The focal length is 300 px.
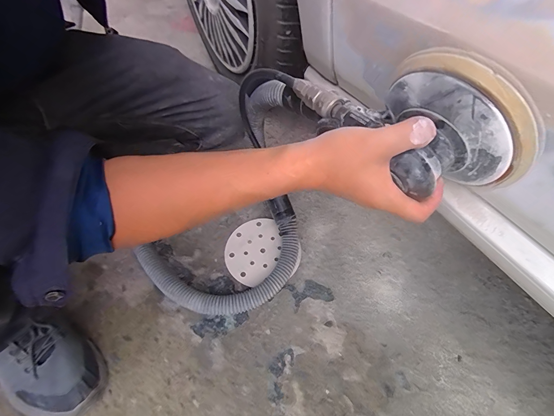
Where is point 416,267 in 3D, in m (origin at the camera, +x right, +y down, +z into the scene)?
(0.268, 0.114, 0.575)

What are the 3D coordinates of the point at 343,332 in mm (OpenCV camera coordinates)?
(112, 211, 505)

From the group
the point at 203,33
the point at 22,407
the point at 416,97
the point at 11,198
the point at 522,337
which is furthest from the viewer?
the point at 203,33

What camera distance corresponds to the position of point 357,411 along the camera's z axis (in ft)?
1.44

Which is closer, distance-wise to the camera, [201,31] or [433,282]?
[433,282]

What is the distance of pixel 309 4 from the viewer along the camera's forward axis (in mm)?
401

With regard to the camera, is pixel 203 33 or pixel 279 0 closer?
pixel 279 0

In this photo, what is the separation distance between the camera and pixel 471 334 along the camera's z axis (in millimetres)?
499

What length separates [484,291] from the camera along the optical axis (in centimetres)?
54.0

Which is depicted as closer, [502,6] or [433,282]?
[502,6]

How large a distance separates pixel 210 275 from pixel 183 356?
5.62 inches

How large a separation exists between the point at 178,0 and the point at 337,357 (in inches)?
53.98

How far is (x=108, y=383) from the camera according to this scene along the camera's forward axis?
0.47 m

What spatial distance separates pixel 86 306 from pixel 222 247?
0.26 metres

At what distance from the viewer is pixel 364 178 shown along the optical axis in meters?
0.26

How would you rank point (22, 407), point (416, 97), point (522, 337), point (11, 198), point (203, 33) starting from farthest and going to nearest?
point (203, 33) > point (522, 337) > point (22, 407) > point (416, 97) > point (11, 198)

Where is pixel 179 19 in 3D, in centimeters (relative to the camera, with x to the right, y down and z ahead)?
(-37.0, -71.7, 113.3)

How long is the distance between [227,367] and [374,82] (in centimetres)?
46.8

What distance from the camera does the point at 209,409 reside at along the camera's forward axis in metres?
0.45

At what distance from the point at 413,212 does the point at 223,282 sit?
391 mm

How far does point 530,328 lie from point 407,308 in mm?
194

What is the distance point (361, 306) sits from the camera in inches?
20.97

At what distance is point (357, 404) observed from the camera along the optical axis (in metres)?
0.45
